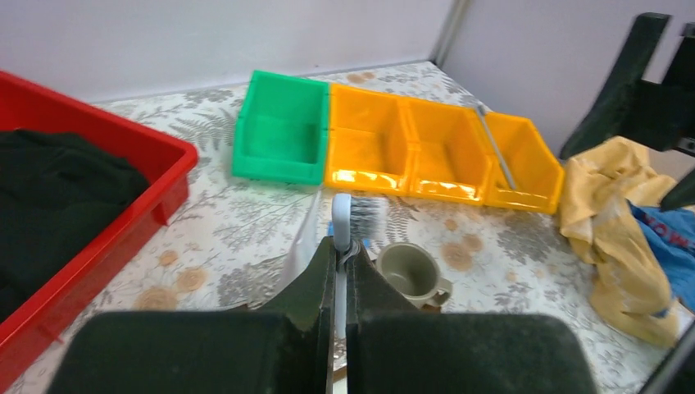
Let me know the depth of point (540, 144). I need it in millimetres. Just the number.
573
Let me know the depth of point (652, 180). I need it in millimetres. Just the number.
558
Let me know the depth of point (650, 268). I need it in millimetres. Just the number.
468
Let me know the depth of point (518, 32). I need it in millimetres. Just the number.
755
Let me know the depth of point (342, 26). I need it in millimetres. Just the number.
714
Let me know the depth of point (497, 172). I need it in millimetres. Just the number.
509
